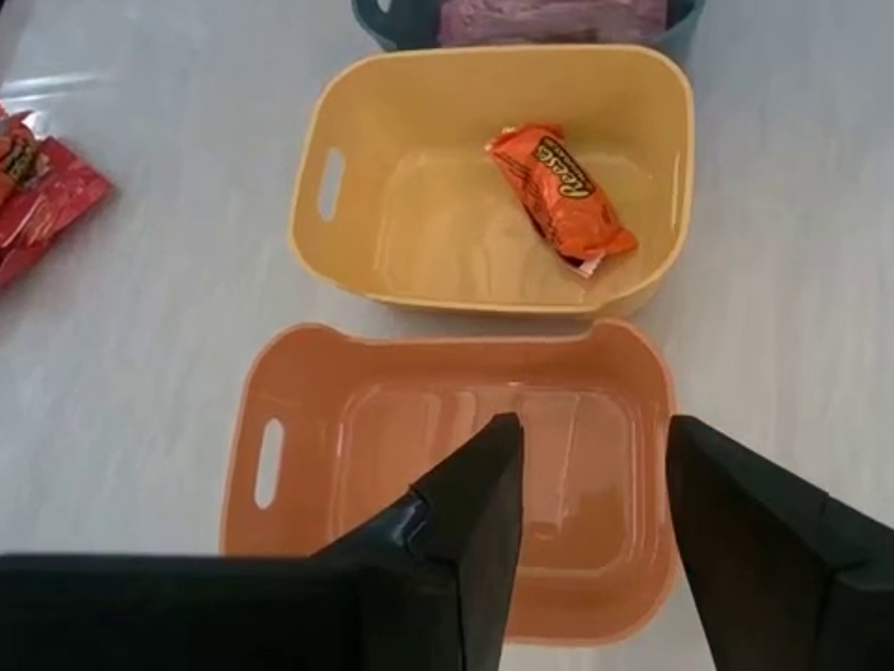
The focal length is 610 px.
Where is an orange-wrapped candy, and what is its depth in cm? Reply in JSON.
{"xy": [563, 198], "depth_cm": 26.0}
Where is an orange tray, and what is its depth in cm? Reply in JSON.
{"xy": [373, 403], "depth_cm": 26.7}
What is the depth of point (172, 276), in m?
0.316
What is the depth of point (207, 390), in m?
0.293
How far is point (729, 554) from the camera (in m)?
0.077
